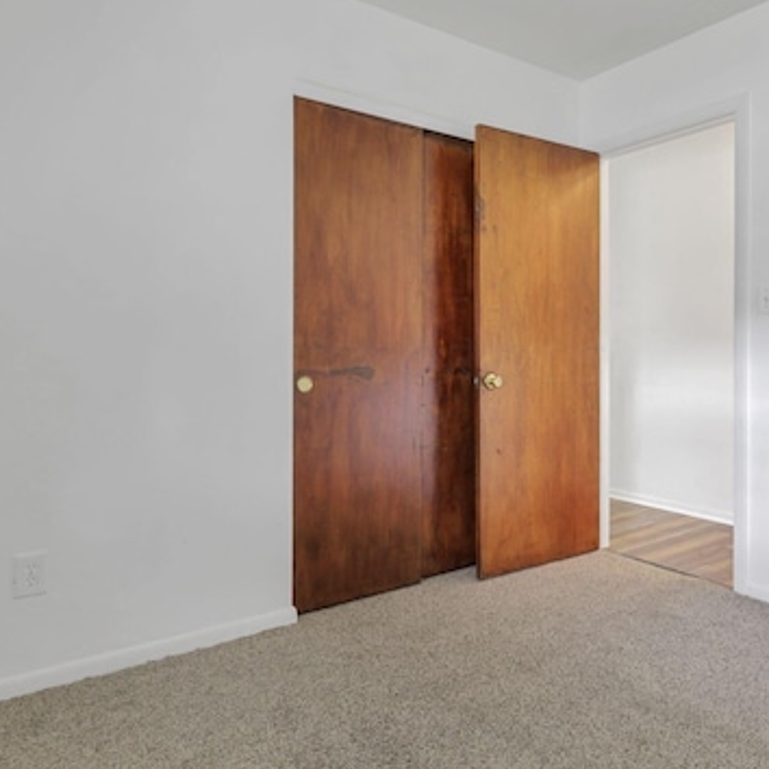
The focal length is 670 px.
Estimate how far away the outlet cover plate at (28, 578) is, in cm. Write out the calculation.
Endpoints: (28, 552), (28, 598)
Actual size ≈ 13.7 cm
Apparent size = 598 - 552 = 46 px
Depth = focal length * actual size / apparent size = 670 * 13.7 / 46 = 199.5 cm
